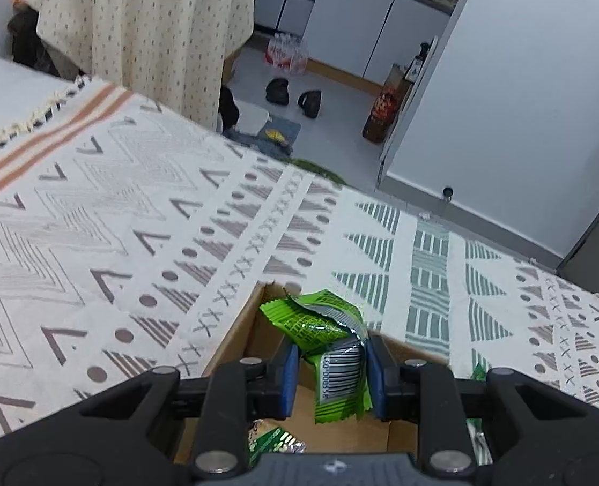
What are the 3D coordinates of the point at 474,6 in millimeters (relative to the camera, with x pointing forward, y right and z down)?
(1104, 583, -824)

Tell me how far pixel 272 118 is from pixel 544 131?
1201mm

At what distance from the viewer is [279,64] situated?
7.773 ft

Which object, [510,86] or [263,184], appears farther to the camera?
[510,86]

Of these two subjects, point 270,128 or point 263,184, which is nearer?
point 263,184

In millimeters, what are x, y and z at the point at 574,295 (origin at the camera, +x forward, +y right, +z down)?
(563, 470, 90)

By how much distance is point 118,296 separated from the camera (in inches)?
13.99

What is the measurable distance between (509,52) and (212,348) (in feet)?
4.538

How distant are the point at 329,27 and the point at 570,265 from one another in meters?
2.051

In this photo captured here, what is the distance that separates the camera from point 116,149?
545 millimetres

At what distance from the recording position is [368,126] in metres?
1.890

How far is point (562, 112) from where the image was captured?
3.942 feet

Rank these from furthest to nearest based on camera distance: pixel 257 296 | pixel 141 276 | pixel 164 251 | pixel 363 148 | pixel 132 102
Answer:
pixel 363 148, pixel 132 102, pixel 164 251, pixel 141 276, pixel 257 296

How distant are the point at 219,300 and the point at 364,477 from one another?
35.1 cm

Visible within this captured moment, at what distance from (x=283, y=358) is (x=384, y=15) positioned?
8.675ft

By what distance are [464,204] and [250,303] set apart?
149.5 centimetres

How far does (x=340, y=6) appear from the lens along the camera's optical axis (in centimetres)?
227.0

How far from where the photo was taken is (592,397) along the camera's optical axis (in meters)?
0.398

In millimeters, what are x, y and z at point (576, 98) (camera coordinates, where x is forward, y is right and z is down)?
(1150, 1015, -548)

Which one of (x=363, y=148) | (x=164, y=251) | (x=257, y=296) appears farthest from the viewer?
(x=363, y=148)

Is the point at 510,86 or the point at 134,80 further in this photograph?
the point at 510,86

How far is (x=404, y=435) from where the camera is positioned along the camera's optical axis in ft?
0.916

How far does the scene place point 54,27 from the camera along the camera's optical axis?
24.29 inches
